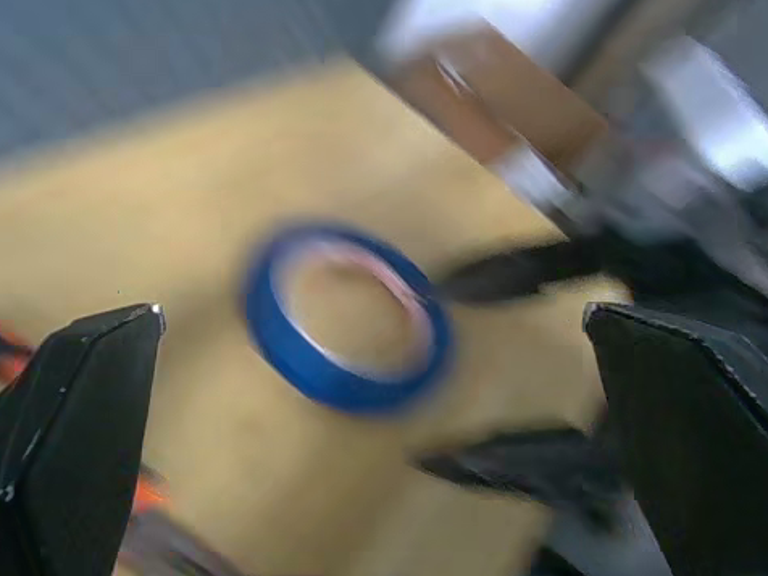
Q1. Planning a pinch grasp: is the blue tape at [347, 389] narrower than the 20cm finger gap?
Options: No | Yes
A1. Yes

